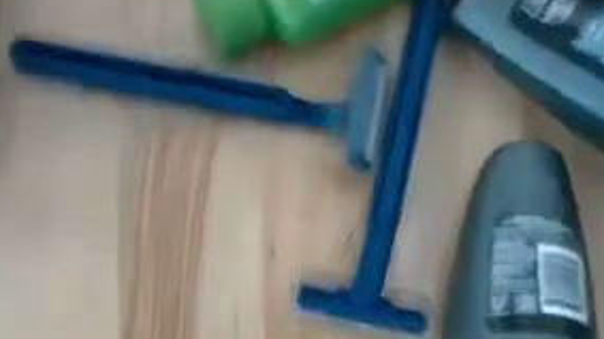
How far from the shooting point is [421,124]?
0.234 meters

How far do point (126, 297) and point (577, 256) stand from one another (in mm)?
139

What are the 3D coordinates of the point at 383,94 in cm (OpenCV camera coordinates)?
(2.7, -2.4, 23.2)

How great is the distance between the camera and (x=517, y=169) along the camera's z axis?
21.8 centimetres

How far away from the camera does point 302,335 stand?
0.715 ft

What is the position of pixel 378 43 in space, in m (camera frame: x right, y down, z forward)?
(0.026, -0.042, 0.238)

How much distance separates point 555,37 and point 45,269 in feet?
0.567

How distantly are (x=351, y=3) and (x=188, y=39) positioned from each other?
0.056m

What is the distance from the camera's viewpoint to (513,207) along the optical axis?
8.18 inches

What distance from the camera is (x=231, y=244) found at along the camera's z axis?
0.736 feet

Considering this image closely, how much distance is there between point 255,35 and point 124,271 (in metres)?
0.085

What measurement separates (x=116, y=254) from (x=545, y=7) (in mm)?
155

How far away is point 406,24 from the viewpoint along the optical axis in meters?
0.239

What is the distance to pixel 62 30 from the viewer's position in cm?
23.8

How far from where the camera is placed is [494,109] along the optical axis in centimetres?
23.7

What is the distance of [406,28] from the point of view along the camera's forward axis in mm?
239

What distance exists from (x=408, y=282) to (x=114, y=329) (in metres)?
0.094

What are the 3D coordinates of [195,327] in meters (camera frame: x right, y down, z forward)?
(-0.033, 0.050, 0.218)
